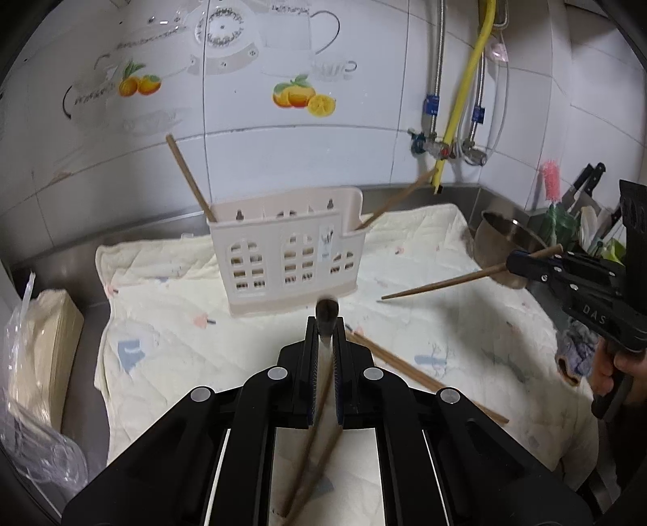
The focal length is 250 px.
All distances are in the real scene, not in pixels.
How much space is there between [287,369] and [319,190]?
27.2cm

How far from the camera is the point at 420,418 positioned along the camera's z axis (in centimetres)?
6.4

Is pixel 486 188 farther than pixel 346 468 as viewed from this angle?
Yes

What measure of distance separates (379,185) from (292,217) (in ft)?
0.846

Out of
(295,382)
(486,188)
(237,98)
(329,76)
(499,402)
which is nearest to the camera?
(295,382)

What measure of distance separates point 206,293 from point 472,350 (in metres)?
0.390

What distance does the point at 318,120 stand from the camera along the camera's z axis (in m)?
0.340

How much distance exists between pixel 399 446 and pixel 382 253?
423 millimetres

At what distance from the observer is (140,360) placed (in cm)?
23.0

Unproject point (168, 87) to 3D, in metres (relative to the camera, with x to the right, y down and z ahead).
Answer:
(-0.210, -0.231, 0.219)

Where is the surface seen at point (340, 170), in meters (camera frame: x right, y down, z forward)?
(0.024, -0.156, 0.410)

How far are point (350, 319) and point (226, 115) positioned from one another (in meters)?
0.331

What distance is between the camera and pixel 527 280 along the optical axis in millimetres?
383

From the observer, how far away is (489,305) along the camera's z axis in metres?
0.358

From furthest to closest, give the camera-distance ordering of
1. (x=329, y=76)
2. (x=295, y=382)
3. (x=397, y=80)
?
(x=397, y=80) > (x=329, y=76) > (x=295, y=382)

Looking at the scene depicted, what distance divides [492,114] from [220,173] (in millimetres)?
655

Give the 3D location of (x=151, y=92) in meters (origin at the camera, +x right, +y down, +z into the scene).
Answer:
(-0.232, -0.225, 0.211)

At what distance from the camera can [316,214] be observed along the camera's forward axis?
26.4 centimetres

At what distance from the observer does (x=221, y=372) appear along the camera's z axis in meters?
0.248

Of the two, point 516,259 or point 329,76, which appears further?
point 329,76

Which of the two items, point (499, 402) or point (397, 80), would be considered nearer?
point (499, 402)

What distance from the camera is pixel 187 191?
0.320 metres

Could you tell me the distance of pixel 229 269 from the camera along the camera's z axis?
27.3cm
